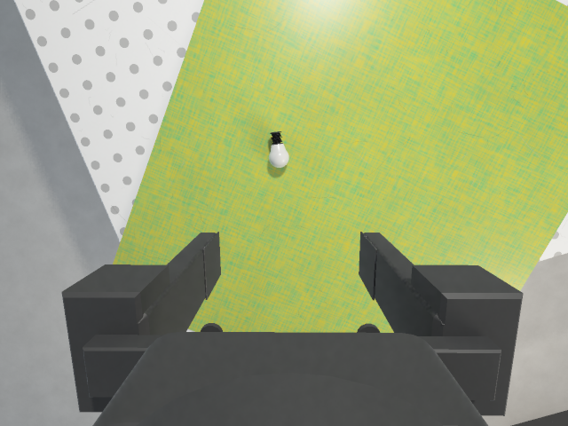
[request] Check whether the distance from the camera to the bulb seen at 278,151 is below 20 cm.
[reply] No.
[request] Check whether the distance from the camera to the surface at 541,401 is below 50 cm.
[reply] No.
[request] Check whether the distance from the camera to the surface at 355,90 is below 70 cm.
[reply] Yes.
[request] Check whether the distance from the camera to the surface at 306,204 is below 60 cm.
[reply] Yes.
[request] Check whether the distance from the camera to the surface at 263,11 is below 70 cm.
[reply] Yes.
